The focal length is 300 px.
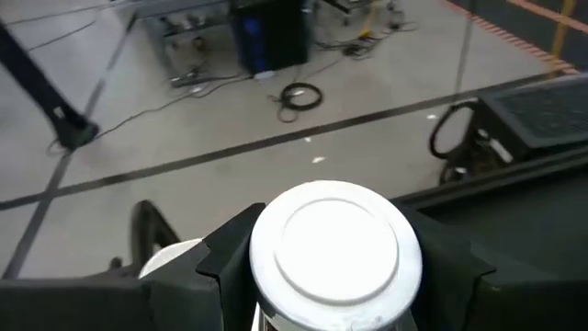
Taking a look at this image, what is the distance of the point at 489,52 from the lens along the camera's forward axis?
2.14m

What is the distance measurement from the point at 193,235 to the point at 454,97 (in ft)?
5.54

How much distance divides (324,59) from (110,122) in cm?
165.0

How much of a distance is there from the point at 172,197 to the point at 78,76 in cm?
198.8

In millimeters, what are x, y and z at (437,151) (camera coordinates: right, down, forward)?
(688, -86, 1442)

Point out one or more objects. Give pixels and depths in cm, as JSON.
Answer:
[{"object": "white-lidded jar", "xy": [335, 253], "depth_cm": 8.1}]

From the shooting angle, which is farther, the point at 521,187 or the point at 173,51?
the point at 173,51

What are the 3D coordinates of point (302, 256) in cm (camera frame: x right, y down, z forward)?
(0.2, 2.4, 8.1)

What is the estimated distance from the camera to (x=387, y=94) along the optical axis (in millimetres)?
1929

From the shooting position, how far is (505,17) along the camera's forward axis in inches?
97.98

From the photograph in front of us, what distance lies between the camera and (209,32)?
2.60 meters

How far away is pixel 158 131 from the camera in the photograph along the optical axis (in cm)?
194.0

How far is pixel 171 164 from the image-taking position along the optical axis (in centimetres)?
171.0

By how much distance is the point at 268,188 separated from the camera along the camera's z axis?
149.0cm

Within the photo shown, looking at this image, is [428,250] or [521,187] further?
[521,187]

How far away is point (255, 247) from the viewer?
0.270 ft

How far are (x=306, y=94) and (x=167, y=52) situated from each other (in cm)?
131.1

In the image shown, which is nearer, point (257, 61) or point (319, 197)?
point (319, 197)
